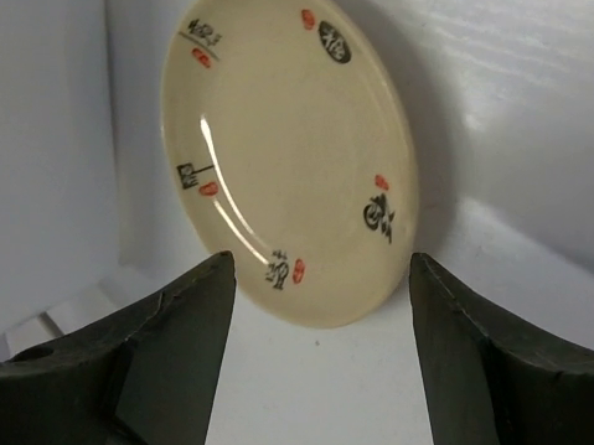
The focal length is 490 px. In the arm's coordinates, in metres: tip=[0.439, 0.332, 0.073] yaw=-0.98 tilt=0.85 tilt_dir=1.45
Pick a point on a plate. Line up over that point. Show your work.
Plate: pixel (292, 144)
Spot straight below the gripper: (397, 222)
Gap right in the picture ~ -0.060 m
Gap up in the picture ~ 0.018 m
Picture right, in the arm's axes = (cos(yaw), sin(yaw)) = (cos(-0.98), sin(-0.98)) = (0.557, -0.830)
Picture up, in the arm's axes = (-sin(yaw), cos(yaw)) = (0.830, 0.557)
Move = gap right * picture right + gap up * picture up = -0.060 * (0.557, -0.830) + 0.018 * (0.830, 0.557) = (-0.018, 0.060) m
Goal = tip + move = (0.439, 0.332) + (-0.018, 0.060) = (0.421, 0.392) m
Distance to move = sqrt((-0.018)**2 + 0.060**2) = 0.063 m
Lined up before moving (within 0.02 m)? 0.063 >= 0.02, so no
